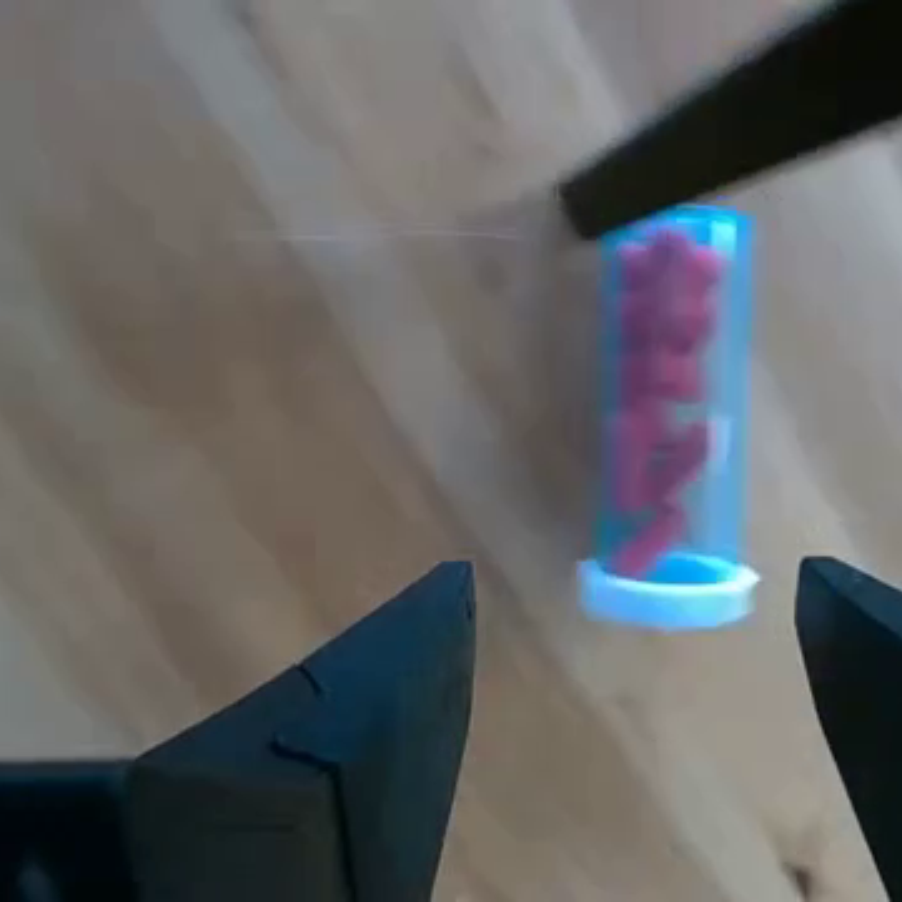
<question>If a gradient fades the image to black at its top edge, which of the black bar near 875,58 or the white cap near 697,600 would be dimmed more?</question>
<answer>the black bar</answer>
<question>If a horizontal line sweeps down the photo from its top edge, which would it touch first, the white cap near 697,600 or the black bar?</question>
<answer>the black bar</answer>
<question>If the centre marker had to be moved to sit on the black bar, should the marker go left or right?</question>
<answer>right</answer>
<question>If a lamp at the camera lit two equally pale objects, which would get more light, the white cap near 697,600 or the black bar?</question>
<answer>the black bar</answer>
